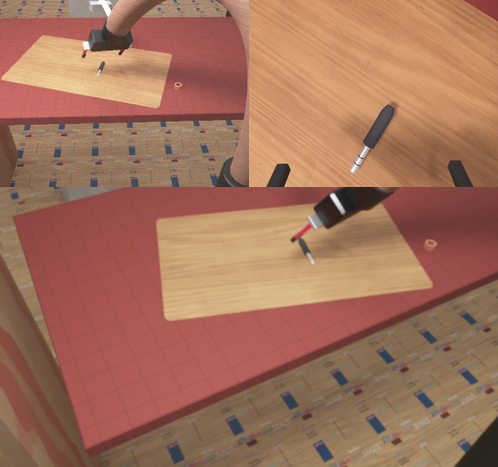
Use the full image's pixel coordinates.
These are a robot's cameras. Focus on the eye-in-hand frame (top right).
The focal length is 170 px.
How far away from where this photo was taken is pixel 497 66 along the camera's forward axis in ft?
0.505

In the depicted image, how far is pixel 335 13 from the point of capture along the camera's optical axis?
16.8 cm

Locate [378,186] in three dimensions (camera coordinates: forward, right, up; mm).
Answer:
(168, 5, -90)

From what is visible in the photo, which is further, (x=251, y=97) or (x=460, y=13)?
(x=251, y=97)

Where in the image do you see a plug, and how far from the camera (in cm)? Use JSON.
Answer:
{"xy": [374, 135], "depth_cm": 15.5}

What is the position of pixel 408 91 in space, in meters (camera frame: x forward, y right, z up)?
(0.163, 0.032, 0.002)

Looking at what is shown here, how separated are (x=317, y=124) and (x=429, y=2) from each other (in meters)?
0.156

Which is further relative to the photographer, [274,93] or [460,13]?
[274,93]

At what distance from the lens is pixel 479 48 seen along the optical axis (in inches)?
6.11

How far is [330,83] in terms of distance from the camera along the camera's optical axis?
0.558 feet

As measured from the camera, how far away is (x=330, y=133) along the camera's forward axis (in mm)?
171

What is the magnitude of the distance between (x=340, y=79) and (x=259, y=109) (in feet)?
0.297

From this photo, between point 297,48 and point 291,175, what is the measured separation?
0.127m

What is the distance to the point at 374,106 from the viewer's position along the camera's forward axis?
0.166 m

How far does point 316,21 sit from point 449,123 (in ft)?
0.522

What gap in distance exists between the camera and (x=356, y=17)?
16.6cm

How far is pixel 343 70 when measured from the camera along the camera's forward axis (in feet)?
0.552
